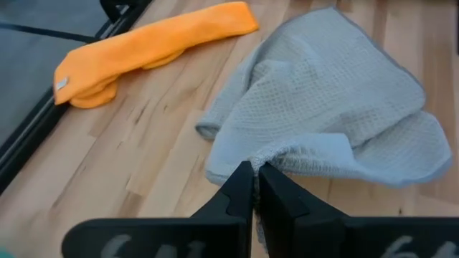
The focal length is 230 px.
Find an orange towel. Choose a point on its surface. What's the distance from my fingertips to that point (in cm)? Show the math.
Where the fingertips would meet: pixel (253, 172), depth ≈ 11.0 cm
Orange towel: pixel (143, 46), depth ≈ 41.2 cm
Ahead = object depth − fingertip depth = 41.2 − 11.0 = 30.2 cm
Right of the fingertips ≈ -16.7 cm
Down from the fingertips ≈ -17.0 cm
Distance = √(ahead² + right² + down²) = √(30.2² + (-16.7)² + (-17.0)²) = 38.5 cm
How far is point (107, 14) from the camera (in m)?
0.534
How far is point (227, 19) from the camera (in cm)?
42.9
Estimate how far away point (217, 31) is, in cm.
42.1
